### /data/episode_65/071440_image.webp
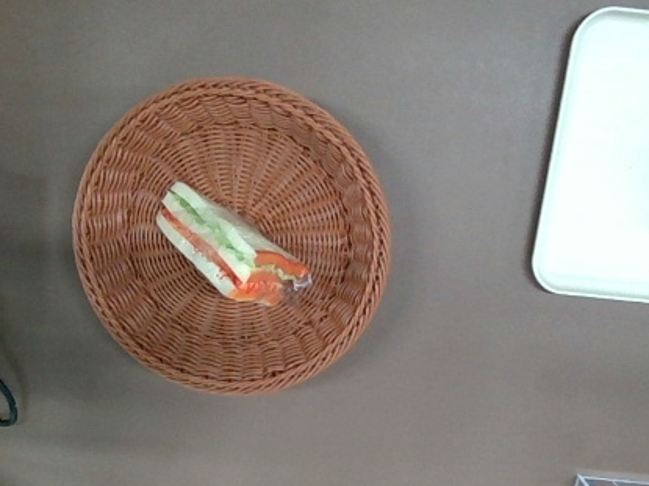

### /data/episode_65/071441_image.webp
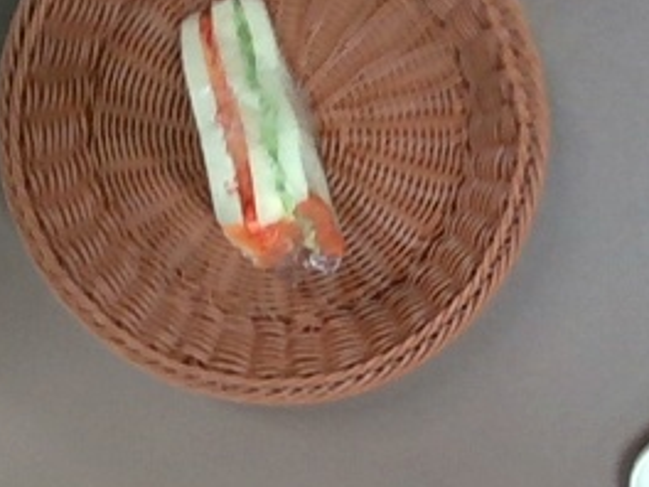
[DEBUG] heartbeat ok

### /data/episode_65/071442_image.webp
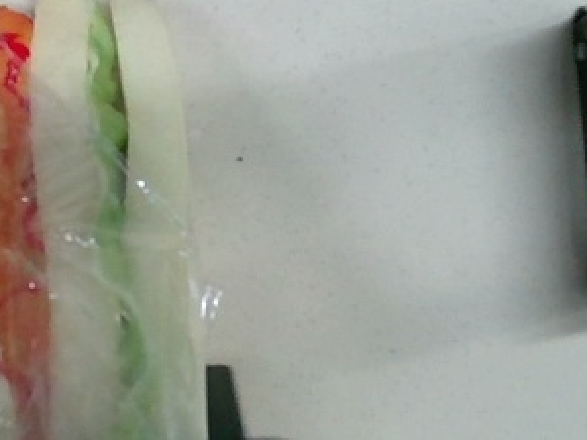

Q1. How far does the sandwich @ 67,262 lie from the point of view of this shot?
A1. 12.2 cm.

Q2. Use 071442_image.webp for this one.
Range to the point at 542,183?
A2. 20.0 cm.

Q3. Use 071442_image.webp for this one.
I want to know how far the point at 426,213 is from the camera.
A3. 19.7 cm.

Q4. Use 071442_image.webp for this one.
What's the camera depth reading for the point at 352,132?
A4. 18.8 cm.

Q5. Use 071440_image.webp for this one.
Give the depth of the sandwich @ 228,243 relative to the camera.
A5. 51.3 cm.

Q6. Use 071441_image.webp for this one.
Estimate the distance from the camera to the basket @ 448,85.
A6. 53.4 cm.

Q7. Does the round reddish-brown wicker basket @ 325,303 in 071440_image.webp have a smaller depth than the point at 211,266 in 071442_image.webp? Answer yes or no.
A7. No.

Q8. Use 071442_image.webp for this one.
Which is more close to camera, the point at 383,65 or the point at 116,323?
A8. The point at 116,323.

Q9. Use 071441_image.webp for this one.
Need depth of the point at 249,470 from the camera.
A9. 60.8 cm.

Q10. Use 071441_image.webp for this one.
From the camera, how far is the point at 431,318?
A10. 52.1 cm.

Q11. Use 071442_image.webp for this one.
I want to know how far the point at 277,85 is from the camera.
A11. 18.2 cm.

